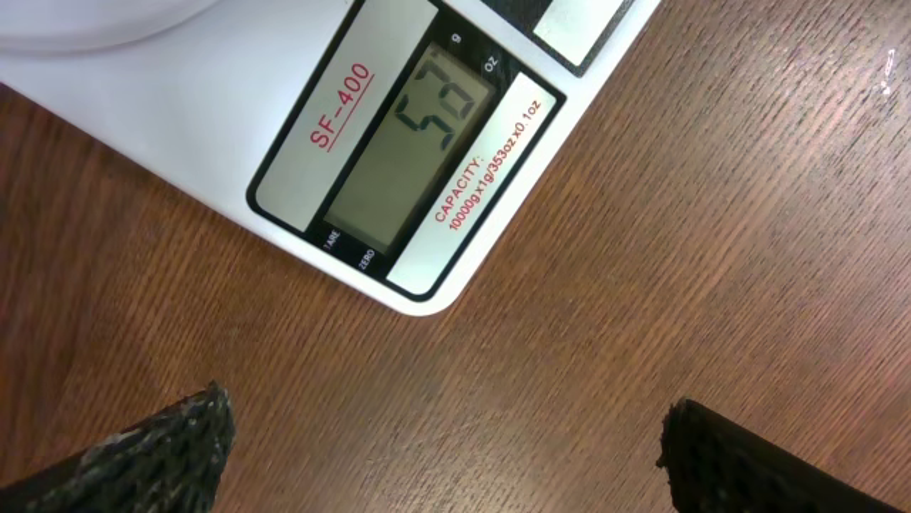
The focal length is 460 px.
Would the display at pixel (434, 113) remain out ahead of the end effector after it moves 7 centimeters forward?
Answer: nope
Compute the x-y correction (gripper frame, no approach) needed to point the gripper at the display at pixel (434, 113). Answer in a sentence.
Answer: I'd say 0 centimeters to the left and 5 centimeters up.
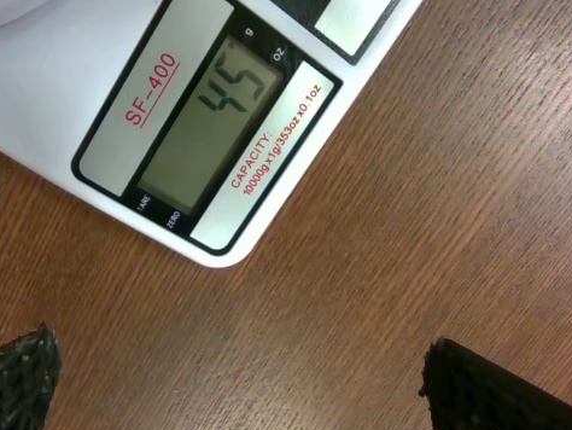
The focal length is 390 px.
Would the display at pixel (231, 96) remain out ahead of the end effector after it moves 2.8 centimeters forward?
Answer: yep
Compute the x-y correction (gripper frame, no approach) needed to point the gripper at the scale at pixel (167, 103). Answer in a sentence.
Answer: I'd say 2 centimeters to the left and 5 centimeters up.
